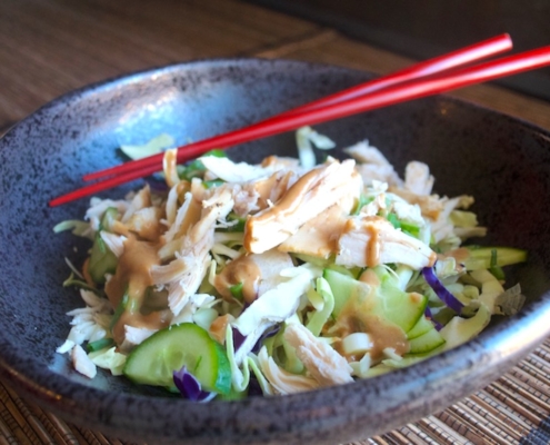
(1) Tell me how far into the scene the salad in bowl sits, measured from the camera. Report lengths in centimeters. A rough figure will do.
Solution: 31
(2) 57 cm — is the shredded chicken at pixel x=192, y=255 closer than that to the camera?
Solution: yes
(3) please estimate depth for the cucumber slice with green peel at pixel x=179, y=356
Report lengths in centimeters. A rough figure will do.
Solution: 29
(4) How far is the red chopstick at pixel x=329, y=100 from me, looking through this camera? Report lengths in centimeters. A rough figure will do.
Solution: 37
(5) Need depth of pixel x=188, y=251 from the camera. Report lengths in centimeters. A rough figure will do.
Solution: 32
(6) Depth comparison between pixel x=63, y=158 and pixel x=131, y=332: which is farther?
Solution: pixel x=63, y=158
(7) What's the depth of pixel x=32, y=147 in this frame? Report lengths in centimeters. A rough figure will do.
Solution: 36
